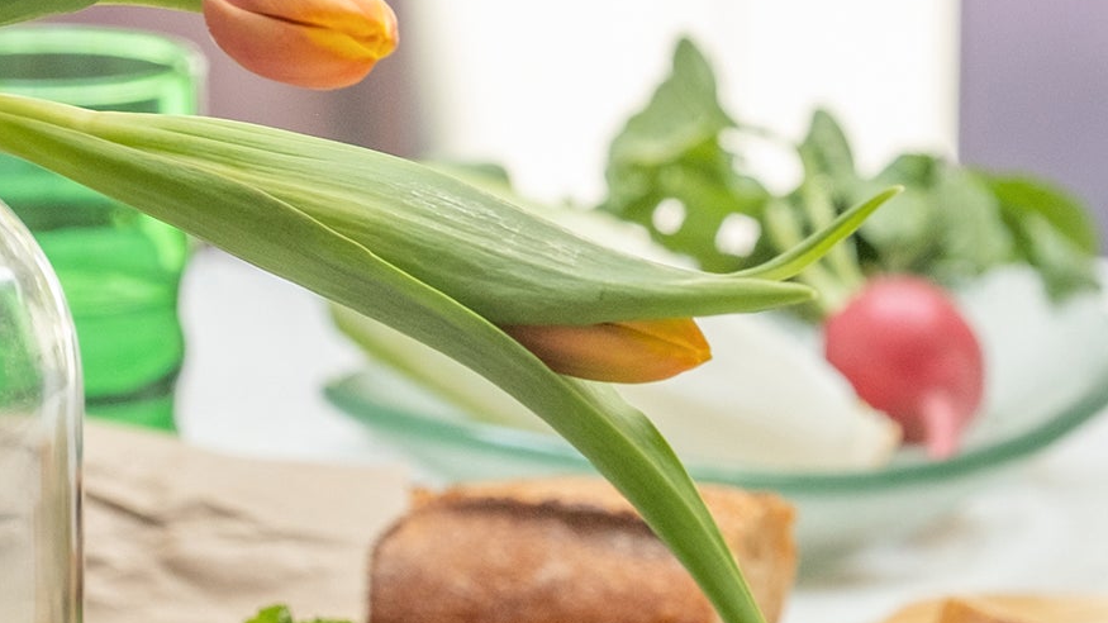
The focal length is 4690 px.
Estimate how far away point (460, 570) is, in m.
1.10
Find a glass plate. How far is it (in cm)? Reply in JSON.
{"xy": [826, 499], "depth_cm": 125.6}
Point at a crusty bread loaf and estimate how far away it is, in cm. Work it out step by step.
Pixel: (569, 581)
Endpoints: (371, 571), (786, 586)
Apparent size = √((786 - 371)² + (586 - 571)²) = 415 px
Actual size ≈ 9.8 cm
Depth = focal length × actual size / apparent size = 4690 × 9.8 / 415 = 110.8 cm
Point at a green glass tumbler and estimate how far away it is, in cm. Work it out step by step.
Pixel: (84, 222)
Endpoints: (52, 29), (146, 423)
Apparent size = √((146 - 52)² + (423 - 29)²) = 405 px
Actual size ≈ 10.8 cm
Depth = focal length × actual size / apparent size = 4690 × 10.8 / 405 = 125.1 cm
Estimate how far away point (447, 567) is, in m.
1.10
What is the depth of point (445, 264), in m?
0.78
